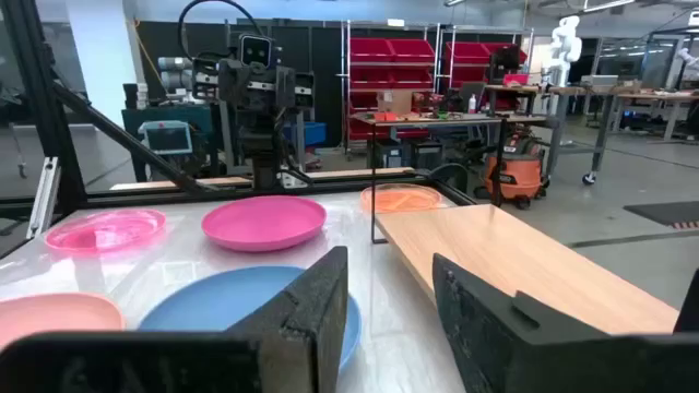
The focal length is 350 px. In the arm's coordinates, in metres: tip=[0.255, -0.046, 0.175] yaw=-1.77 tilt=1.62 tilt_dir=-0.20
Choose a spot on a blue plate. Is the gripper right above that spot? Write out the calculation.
Blue plate: at (216, 300)
Where the gripper would land: below the picture
Offset right in the picture ≈ -0.148 m
Offset up in the picture ≈ 0.208 m
Picture right, in the arm's axes = (cos(yaw), sin(yaw)) = (cos(-1.77), sin(-1.77)) = (-0.198, -0.980)
Picture up, in the arm's axes = (-sin(yaw), cos(yaw)) = (0.980, -0.198)
Move = offset right × picture right + offset up × picture up = -0.148 × (-0.198, -0.980) + 0.208 × (0.980, -0.198) = (0.233, 0.104) m
New position = tip + move = (0.255, -0.046) + (0.233, 0.104) = (0.488, 0.058) m
Distance to move = √(0.233² + 0.104²) = 0.255 m
Lined up (within 0.02 m)? 0.255 ≥ 0.02, so no
